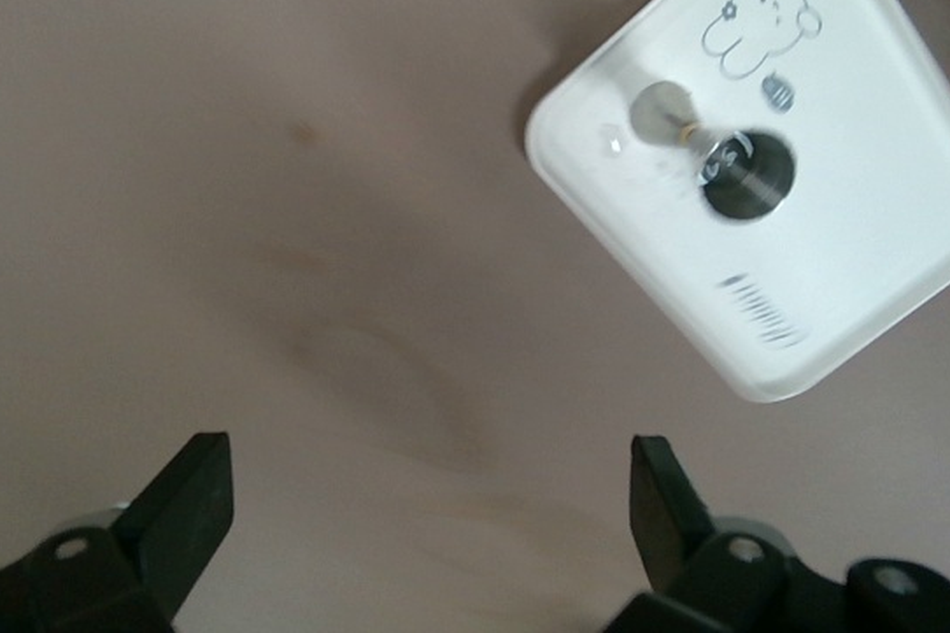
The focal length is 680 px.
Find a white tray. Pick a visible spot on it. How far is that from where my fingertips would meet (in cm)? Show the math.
Where the fingertips would meet: pixel (430, 476), depth ≈ 16.4 cm
White tray: pixel (889, 232), depth ≈ 47.5 cm
Ahead = object depth - fingertip depth = 47.5 - 16.4 = 31.1 cm
Right of the fingertips ≈ 30.4 cm
Down from the fingertips ≈ -5.3 cm
Total distance = √(ahead² + right² + down²) = √(31.1² + 30.4² + (-5.3)²) = 43.8 cm
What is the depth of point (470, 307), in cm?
46.4
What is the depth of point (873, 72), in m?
0.42
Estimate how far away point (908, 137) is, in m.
0.45
